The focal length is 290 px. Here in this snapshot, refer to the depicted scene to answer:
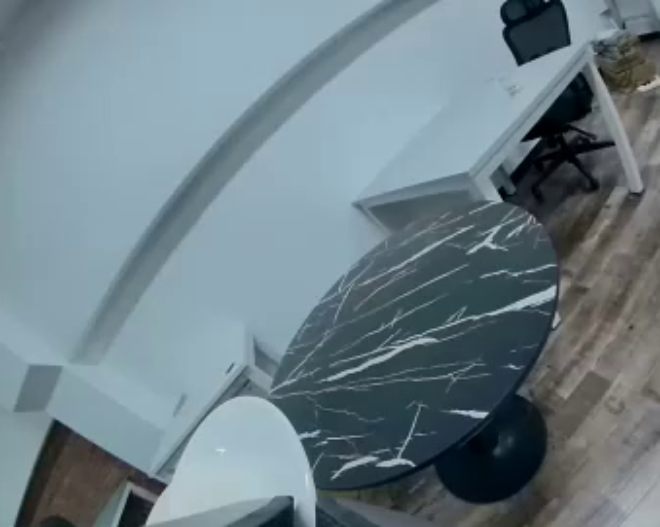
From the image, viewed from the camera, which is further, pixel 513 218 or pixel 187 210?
pixel 187 210

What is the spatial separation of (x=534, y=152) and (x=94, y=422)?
12.174 feet

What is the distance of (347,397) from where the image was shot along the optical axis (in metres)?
0.525

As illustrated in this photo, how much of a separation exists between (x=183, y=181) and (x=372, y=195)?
93.3 centimetres

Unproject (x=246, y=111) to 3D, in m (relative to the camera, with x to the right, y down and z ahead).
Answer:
(-0.406, -0.790, 1.466)

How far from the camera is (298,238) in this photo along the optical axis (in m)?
1.681

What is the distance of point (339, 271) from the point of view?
1.758m

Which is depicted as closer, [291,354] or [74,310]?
[291,354]

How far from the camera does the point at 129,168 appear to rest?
51.34 inches

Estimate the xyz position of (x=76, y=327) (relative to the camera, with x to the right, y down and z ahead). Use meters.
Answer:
(-1.356, 0.264, 1.239)

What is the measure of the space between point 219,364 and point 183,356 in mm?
323

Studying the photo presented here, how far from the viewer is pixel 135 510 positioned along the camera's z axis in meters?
1.261

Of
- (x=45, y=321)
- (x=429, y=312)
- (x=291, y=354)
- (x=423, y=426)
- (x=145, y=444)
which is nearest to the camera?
(x=423, y=426)

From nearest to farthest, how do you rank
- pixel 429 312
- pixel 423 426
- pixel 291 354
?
pixel 423 426
pixel 429 312
pixel 291 354

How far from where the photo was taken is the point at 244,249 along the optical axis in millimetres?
1594

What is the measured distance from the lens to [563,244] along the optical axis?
1.426 metres

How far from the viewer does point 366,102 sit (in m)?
1.759

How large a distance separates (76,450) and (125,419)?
2.131ft

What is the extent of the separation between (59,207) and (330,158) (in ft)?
4.803

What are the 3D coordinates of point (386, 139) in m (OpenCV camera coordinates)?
(0.339, -0.760, 1.802)

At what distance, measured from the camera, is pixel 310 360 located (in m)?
0.758

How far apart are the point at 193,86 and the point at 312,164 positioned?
0.740 metres

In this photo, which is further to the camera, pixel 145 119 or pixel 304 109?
pixel 304 109
